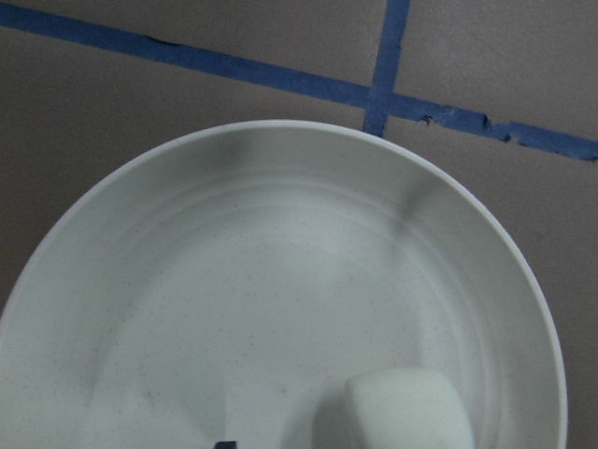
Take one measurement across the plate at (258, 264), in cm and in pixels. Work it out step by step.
Real size ~ 18.5 cm
Edge pixels: (17, 284), (537, 284)
Apparent size = 537 - 17 = 520 px
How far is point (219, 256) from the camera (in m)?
0.176
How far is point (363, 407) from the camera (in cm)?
16.2
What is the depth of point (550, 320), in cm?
15.6
